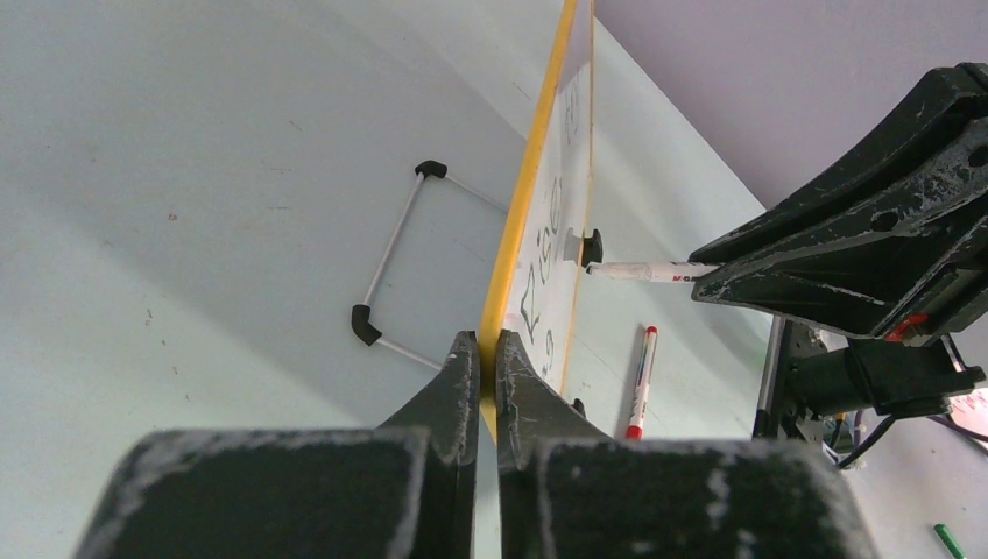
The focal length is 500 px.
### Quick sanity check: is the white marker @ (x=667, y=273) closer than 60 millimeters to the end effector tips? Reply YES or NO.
NO

